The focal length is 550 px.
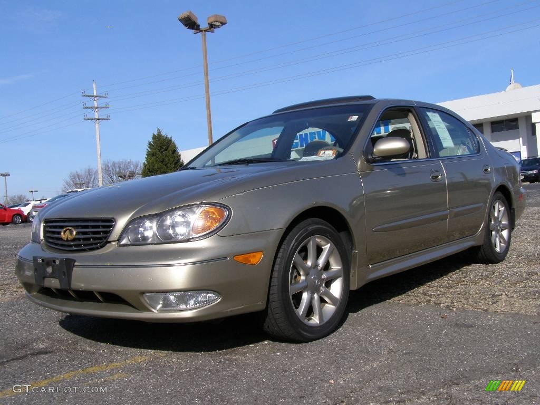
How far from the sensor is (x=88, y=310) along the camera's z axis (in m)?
2.99

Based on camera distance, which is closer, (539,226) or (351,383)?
(351,383)

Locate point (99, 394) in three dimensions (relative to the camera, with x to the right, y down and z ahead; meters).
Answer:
(-0.79, 0.89, 2.55)

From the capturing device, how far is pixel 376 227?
3.75m

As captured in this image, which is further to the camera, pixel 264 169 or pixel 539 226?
pixel 539 226

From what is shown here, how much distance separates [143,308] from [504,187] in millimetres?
4107

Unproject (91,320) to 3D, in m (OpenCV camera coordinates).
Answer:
(-1.28, 0.85, 3.94)

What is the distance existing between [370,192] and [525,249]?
10.6ft

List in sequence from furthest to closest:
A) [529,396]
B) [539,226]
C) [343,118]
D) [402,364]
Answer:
[539,226] → [343,118] → [402,364] → [529,396]

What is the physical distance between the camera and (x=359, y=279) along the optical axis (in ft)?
12.0

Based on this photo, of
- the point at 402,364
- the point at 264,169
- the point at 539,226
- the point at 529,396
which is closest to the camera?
the point at 529,396

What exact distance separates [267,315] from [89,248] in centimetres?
104

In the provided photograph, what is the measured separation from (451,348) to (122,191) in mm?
2147

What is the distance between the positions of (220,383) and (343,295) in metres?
1.11

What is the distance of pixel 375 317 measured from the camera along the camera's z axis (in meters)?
3.72

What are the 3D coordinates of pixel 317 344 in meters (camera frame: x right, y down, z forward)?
(0.27, 0.82, 3.18)

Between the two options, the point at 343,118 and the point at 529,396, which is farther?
the point at 343,118

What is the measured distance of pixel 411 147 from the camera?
4512 millimetres

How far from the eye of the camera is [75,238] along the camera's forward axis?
123 inches

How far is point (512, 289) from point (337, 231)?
1.71 meters

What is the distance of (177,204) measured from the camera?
116 inches

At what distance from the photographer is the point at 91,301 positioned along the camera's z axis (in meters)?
3.04

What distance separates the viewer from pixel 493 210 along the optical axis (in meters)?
5.31
